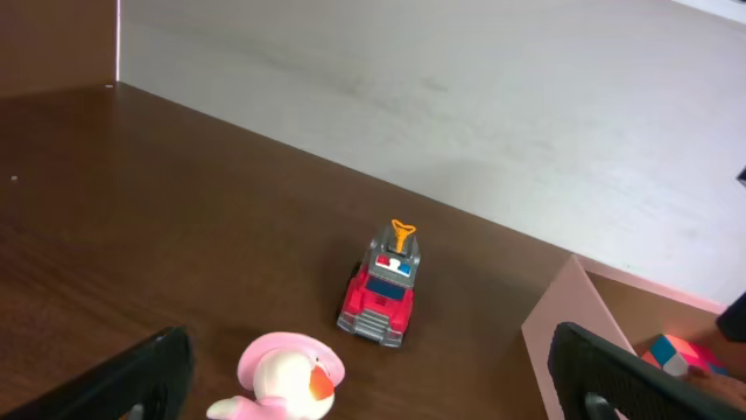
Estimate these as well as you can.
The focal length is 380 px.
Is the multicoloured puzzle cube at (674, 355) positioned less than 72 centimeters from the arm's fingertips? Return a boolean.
true
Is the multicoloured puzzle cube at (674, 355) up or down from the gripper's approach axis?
The gripper should go down.
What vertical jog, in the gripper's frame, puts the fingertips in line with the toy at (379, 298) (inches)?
Move the gripper 5.1 inches down.
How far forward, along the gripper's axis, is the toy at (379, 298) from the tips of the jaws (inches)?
About 7.0 inches along the axis.
